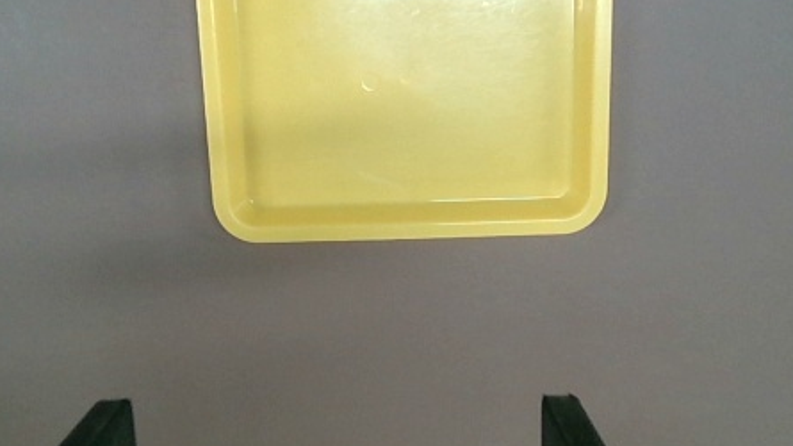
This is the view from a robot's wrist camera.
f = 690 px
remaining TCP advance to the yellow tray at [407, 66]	43.4cm
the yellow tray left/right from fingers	Right by 3.3cm
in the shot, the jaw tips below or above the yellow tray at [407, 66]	Below
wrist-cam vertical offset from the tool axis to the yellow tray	Up by 8.7cm
